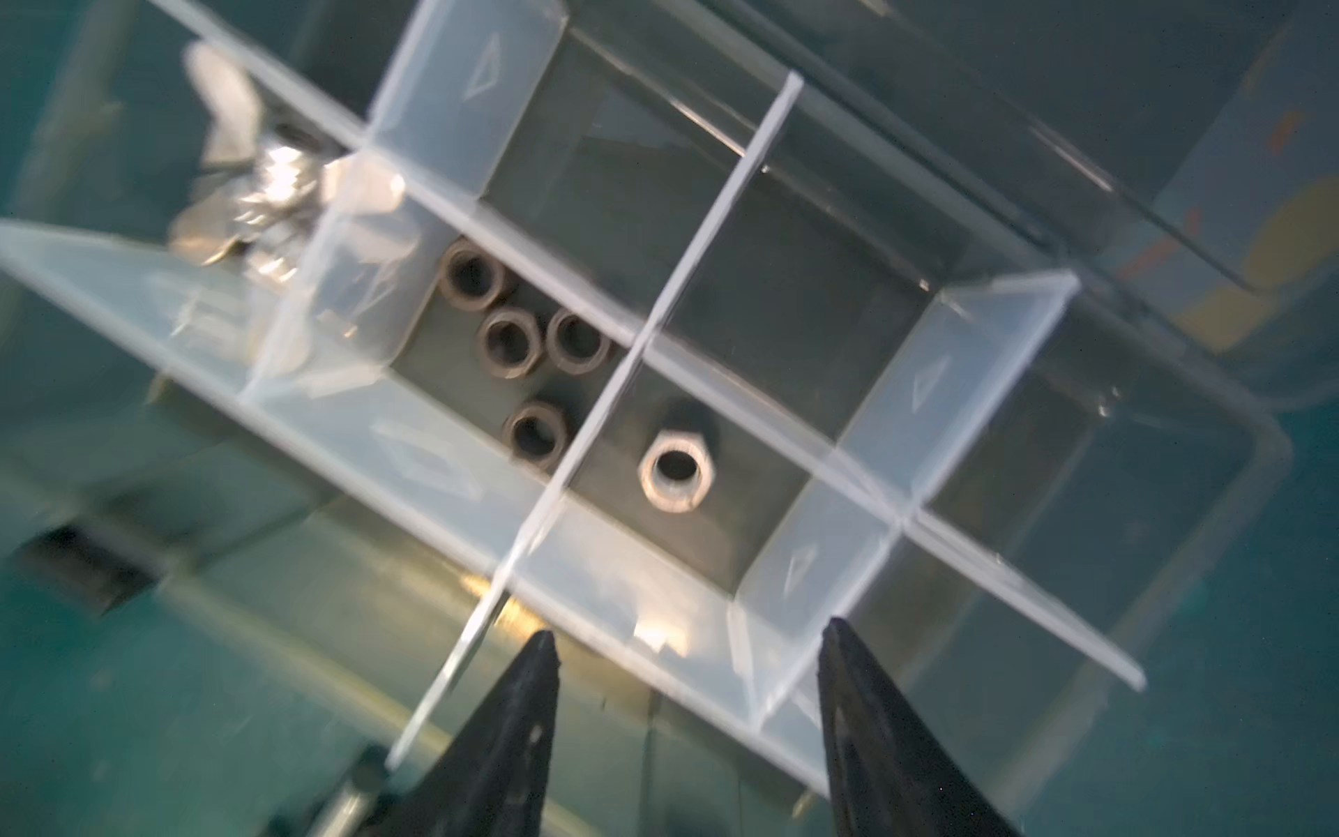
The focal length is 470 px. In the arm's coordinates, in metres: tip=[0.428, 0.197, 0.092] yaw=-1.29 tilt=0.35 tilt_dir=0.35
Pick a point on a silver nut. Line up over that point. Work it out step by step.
Silver nut: pixel (676, 472)
Going straight down, the gripper lands at: (674, 530)
Offset right in the image ≈ 0.001 m
Offset up in the image ≈ 0.022 m
Image right, in the arm's axes = (cos(yaw), sin(yaw)) = (cos(-1.29), sin(-1.29)) = (0.277, -0.961)
Image up, in the arm's axes = (-sin(yaw), cos(yaw)) = (0.961, 0.277)
Move = offset right × image right + offset up × image up = 0.001 × (0.277, -0.961) + 0.022 × (0.961, 0.277) = (0.021, 0.005) m
New position = tip + move = (0.428, 0.197) + (0.021, 0.005) = (0.449, 0.202) m
Length of the move = √(0.021² + 0.005²) = 0.022 m
Lined up before the move (within 0.02 m)? 0.022 ≥ 0.02, so no
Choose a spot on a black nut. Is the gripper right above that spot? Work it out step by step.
Black nut: pixel (476, 280)
Going straight down, the gripper lands at: (674, 530)
Offset right in the image ≈ -0.066 m
Offset up in the image ≈ 0.081 m
Image right, in the arm's axes = (cos(yaw), sin(yaw)) = (cos(-1.29), sin(-1.29)) = (0.277, -0.961)
Image up, in the arm's axes = (-sin(yaw), cos(yaw)) = (0.961, 0.277)
Move = offset right × image right + offset up × image up = -0.066 × (0.277, -0.961) + 0.081 × (0.961, 0.277) = (0.060, 0.086) m
New position = tip + move = (0.428, 0.197) + (0.060, 0.086) = (0.488, 0.283) m
Length of the move = √(0.060² + 0.086²) = 0.105 m
Lined up (within 0.02 m)? 0.105 ≥ 0.02, so no
